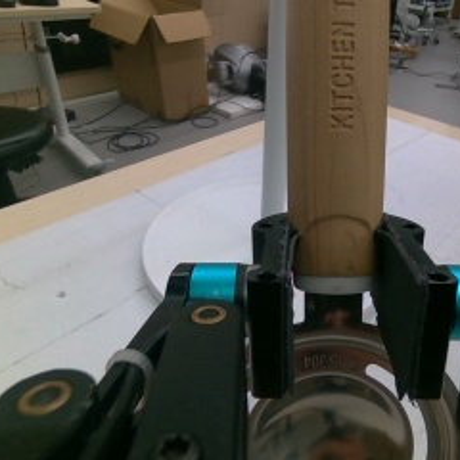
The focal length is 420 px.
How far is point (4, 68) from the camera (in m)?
1.60
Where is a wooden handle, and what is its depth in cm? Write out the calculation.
Position in the image: (336, 27)
Edges: (288, 144), (384, 144)
Size in pixels = 384 - 288 = 96 px
True size ≈ 2.0 cm
Depth = focal length × true size / size in pixels = 420 × 2.0 / 96 = 8.8 cm
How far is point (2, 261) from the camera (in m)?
0.32
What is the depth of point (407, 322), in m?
0.07
